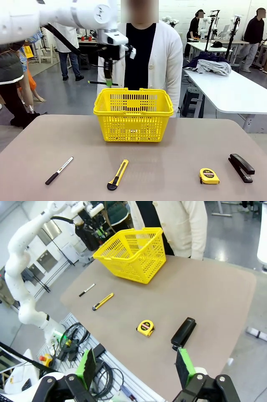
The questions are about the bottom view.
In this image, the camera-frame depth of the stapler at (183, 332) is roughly 18.2 in.
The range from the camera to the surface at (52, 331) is 38.6 in.
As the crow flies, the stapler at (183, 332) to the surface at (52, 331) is 36.0 in.
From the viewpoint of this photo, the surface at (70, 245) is 157.8 in away.
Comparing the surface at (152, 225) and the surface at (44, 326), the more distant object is the surface at (44, 326).
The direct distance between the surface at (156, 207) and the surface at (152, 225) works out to 5.0 in.
